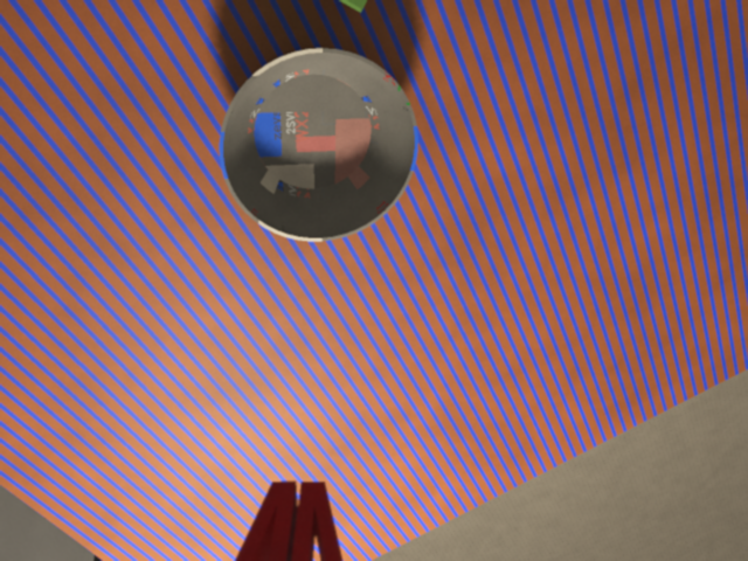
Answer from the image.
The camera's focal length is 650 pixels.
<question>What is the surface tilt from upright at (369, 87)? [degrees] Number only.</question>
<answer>35</answer>
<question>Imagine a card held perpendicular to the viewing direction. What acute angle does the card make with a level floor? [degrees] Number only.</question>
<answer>34</answer>
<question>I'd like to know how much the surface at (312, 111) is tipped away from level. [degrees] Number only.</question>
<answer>0</answer>
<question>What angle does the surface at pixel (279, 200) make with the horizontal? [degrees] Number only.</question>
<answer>55</answer>
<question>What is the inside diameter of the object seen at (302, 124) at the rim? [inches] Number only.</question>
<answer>4</answer>
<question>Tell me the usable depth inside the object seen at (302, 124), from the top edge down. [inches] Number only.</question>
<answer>1</answer>
